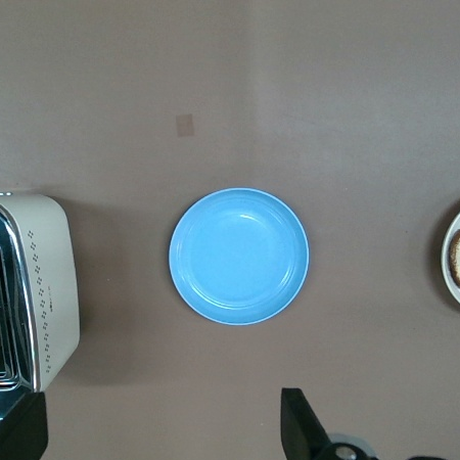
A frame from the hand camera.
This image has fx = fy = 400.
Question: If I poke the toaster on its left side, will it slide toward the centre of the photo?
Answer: Yes

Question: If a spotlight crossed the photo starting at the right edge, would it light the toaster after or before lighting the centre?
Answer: After

